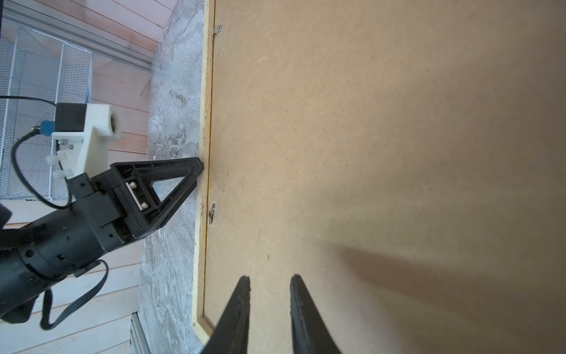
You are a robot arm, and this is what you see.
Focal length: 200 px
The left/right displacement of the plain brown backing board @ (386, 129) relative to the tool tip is 5.7 cm right.
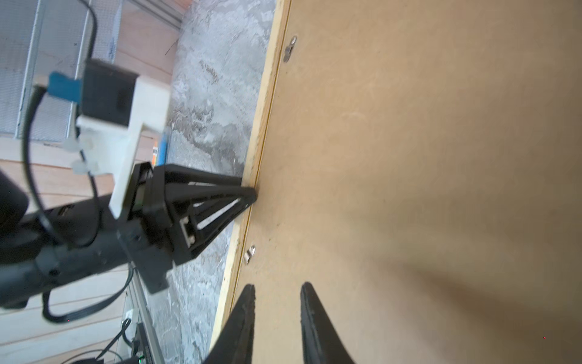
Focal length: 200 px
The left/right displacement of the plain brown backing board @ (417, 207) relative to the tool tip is 7.5 cm right.
